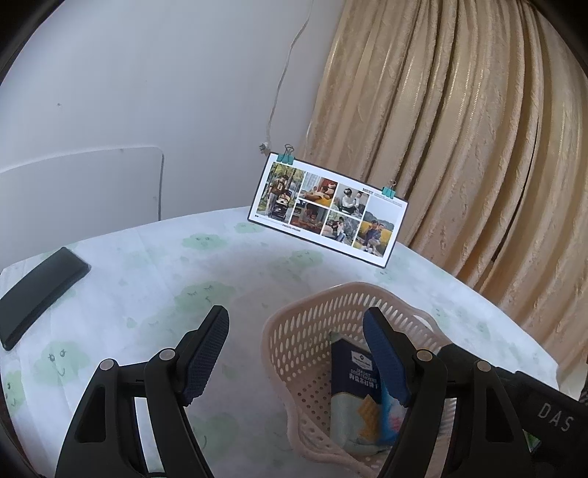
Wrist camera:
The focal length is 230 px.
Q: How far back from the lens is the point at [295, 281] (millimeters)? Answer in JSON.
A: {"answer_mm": 313}
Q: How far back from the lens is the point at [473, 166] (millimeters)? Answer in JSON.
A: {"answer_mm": 658}
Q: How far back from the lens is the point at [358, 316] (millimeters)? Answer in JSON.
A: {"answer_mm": 226}
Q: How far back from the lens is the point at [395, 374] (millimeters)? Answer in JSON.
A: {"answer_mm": 70}
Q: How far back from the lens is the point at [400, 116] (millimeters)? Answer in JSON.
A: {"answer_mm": 734}
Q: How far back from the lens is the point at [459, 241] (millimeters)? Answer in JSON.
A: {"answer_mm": 748}
